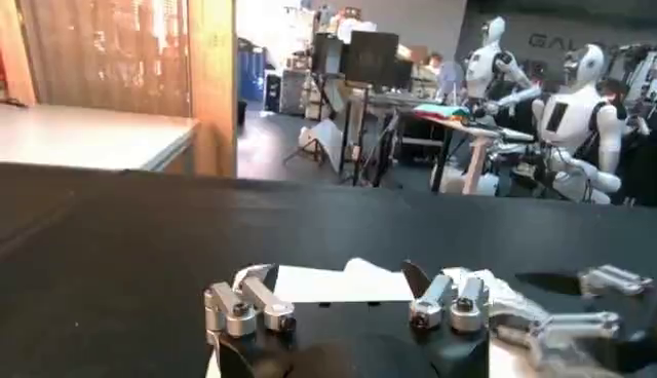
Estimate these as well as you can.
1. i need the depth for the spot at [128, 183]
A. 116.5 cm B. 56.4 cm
B. 56.4 cm
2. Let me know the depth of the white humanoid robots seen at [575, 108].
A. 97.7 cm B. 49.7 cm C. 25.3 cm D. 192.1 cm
D. 192.1 cm
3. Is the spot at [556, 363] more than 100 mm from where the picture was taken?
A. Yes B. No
A. Yes
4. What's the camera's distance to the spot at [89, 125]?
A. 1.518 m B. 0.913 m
B. 0.913 m
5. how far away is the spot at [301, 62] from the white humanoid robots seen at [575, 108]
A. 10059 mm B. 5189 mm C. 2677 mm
B. 5189 mm
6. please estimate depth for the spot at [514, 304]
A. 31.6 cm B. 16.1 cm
A. 31.6 cm
